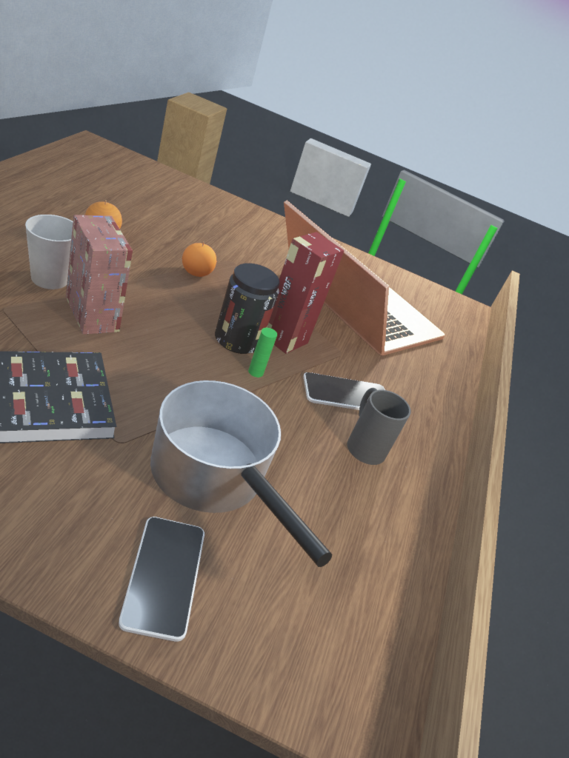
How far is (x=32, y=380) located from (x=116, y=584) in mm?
344

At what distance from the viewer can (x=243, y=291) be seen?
1.095 m

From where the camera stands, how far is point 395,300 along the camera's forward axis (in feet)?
4.868

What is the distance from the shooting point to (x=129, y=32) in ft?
13.816

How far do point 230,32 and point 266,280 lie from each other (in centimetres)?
476.2

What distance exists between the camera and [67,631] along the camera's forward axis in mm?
705

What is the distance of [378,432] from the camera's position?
1.008m

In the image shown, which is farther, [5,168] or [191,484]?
[5,168]

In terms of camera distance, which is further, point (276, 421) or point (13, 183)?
point (13, 183)

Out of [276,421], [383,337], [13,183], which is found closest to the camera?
[276,421]

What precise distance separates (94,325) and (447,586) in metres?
0.693

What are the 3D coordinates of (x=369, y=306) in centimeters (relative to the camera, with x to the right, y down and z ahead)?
(16.3, -13.9, 123.8)

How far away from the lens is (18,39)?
11.673ft

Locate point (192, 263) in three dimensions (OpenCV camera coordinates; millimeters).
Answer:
(-185, -231, 1294)

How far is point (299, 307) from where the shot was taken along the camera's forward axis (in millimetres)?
1155

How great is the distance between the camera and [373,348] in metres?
1.319

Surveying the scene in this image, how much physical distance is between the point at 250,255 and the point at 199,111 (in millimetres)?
1743
